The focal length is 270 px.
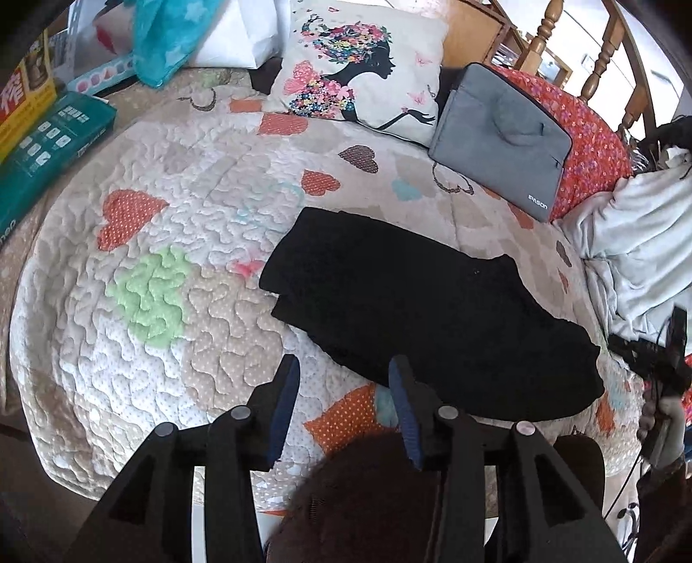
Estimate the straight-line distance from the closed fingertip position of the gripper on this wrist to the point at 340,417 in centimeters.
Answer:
10.7

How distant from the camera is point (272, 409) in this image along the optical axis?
0.251 ft

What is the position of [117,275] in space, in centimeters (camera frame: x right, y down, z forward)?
(-21.2, -1.5, 18.3)

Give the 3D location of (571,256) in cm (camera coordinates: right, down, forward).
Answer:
(62.1, -9.5, 53.1)

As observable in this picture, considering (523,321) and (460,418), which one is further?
(523,321)

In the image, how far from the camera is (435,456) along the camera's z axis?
0.062m

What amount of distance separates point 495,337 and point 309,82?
1.745 feet

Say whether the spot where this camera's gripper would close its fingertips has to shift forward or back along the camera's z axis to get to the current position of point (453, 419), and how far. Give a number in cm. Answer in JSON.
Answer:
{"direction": "back", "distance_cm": 6.1}

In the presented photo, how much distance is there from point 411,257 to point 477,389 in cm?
16.7

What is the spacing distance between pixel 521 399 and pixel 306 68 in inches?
25.65

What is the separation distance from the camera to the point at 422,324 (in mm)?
260

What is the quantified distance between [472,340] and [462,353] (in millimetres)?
23

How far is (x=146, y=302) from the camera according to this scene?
0.612 ft

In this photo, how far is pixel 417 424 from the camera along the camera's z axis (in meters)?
0.072

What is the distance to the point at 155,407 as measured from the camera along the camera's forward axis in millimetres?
154

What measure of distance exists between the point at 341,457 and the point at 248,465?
0.543ft

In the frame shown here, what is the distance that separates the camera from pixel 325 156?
0.397m

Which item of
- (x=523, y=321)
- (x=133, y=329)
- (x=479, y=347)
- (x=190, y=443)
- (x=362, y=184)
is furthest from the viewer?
(x=362, y=184)

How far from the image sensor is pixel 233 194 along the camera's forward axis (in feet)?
0.952

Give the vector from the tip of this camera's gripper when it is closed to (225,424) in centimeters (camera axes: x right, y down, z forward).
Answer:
(-3.5, 0.5, -6.4)

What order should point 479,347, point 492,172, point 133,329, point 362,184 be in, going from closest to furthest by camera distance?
point 133,329, point 479,347, point 362,184, point 492,172

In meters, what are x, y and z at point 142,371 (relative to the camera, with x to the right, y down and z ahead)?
(-0.160, 0.063, 0.160)

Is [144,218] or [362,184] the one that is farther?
[362,184]

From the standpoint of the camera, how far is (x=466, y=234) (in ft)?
1.269

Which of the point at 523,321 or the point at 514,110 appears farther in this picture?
the point at 514,110

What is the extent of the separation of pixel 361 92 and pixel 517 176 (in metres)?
0.408

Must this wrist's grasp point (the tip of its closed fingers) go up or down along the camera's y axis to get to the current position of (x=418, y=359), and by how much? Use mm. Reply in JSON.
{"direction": "down", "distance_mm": 29}
